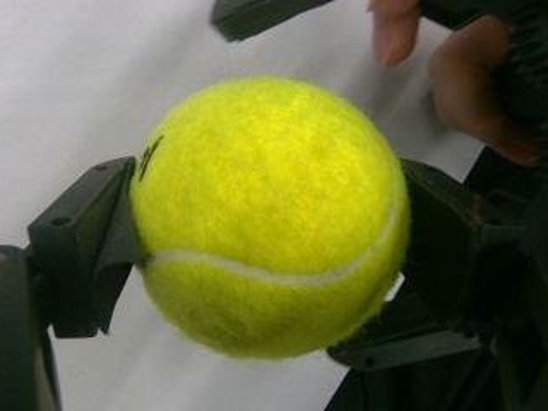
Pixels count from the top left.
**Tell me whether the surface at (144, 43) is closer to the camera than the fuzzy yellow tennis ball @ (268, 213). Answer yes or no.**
no

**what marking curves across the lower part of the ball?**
a white seam line

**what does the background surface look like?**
plain, whitish-grey surface

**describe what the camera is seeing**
A black gripper is holding a bright yellow tennis ball in front of a pale surface, with part of a person's hand visible at the upper right.

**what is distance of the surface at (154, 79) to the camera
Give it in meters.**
0.161

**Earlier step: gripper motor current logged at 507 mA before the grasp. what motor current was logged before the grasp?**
507 mA

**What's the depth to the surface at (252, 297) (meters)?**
0.064

